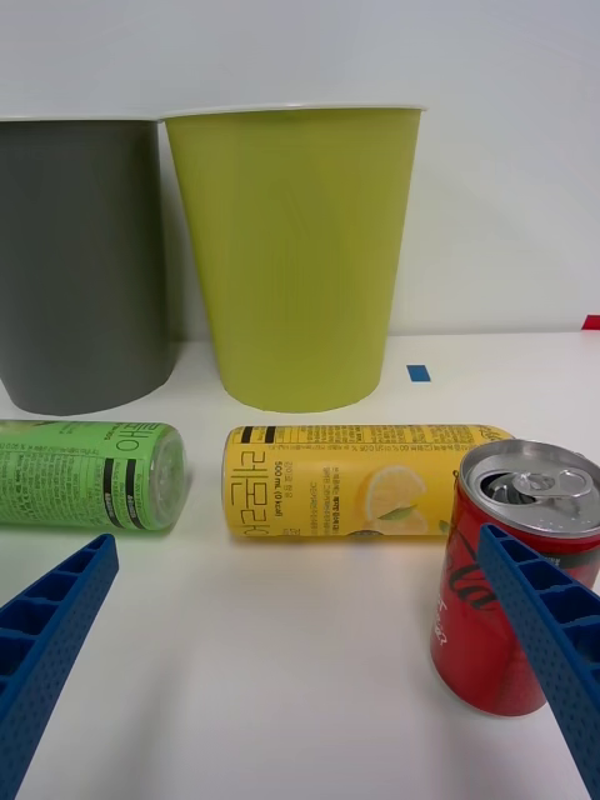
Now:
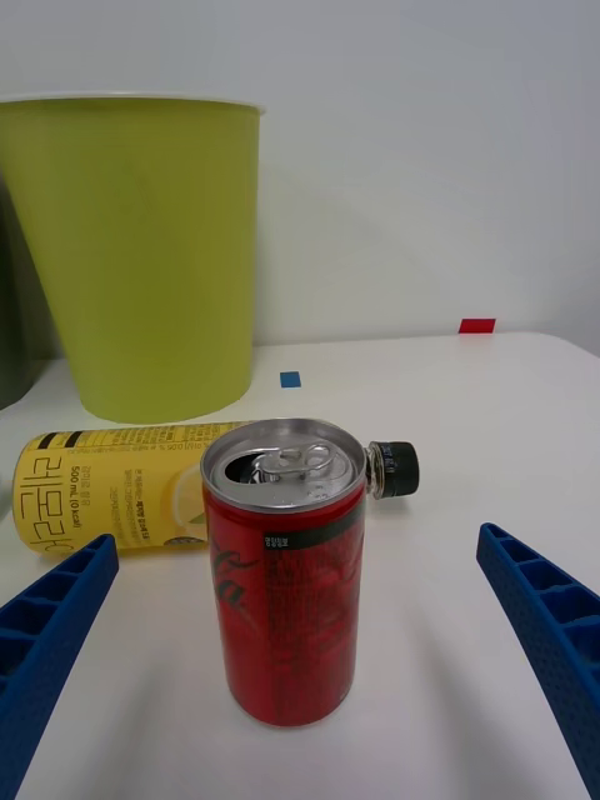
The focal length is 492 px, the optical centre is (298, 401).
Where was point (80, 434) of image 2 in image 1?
[275, 430]
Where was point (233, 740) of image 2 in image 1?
[449, 721]
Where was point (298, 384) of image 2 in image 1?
[427, 378]
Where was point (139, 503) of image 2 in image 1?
[335, 498]
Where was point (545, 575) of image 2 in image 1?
on the gripper
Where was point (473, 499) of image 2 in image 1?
out of view
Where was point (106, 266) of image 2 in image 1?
[274, 266]
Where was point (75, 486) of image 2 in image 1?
[279, 480]
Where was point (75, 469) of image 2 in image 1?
[278, 464]
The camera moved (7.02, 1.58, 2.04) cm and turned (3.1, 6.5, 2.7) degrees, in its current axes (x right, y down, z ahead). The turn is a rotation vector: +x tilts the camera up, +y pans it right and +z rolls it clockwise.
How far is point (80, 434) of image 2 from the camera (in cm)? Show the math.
Same point in image 1: (275, 430)
Lens distortion: small
Corrected for the turn = (275, 430) rotated by (-3.1, -6.5, -2.7) degrees = (220, 460)
Shift in x = 220 - 80 = 140 px
Pixels from centre = 220 - 298 = -78 px
Depth = (focal length × move right - pixels from centre × move ahead) / shift = (492 × 7.02 - (-78) × 2.04) / 140 = (3453.84 - (-159.12)) / 140 = 3612.96 / 140 = 25.8 cm
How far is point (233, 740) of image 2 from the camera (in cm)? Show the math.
Same point in image 1: (449, 721)
Lens distortion: small
Corrected for the turn = (449, 721) rotated by (-3.1, -6.5, -2.7) degrees = (410, 743)
Shift in x = 410 - 233 = 177 px
Pixels from centre = 410 - 298 = 112 px
Depth = (focal length × move right - pixels from centre × move ahead) / shift = (492 × 7.02 - 112 × 2.04) / 177 = (3453.84 - 228.48) / 177 = 3225.36 / 177 = 18.2 cm
